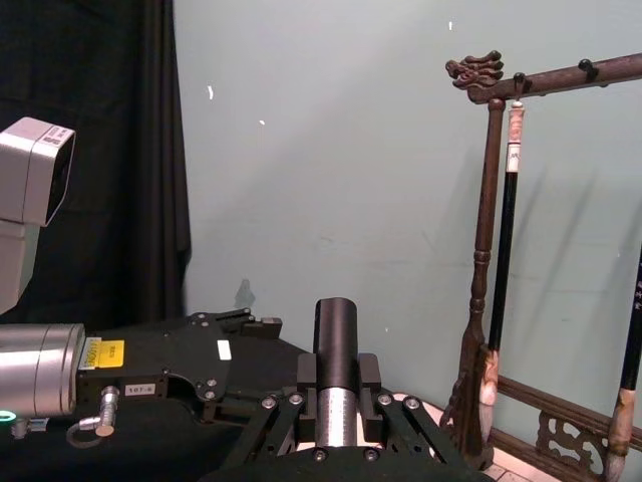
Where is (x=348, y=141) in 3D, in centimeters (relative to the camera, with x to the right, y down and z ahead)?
(4.2, -14.1, 55.7)

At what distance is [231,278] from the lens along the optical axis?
809 mm

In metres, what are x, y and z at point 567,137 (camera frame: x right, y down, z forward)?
(0.230, -0.097, 0.362)

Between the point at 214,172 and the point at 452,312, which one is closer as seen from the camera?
the point at 452,312

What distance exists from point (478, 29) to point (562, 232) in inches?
8.99

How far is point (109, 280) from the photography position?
86.4 cm

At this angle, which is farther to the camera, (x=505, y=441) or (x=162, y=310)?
(x=162, y=310)

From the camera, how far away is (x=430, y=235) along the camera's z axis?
473 millimetres

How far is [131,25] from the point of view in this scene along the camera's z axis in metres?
0.844

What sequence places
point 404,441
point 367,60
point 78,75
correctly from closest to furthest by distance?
point 404,441, point 367,60, point 78,75

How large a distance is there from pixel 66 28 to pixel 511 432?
97.3cm

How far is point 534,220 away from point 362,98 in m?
0.273

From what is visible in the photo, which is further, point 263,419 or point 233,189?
point 233,189

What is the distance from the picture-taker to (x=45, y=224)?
19.4 cm

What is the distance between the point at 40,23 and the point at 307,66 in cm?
51.7

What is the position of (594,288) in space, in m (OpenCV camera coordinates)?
(0.249, 0.043, 0.354)

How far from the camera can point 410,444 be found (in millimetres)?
127

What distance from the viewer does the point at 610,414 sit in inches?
13.75

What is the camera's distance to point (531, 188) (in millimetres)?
388

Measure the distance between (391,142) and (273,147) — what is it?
0.804 ft

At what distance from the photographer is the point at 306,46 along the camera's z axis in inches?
23.73

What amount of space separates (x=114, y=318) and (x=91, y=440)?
2.293 feet

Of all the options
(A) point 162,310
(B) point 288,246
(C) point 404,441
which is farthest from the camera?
(A) point 162,310
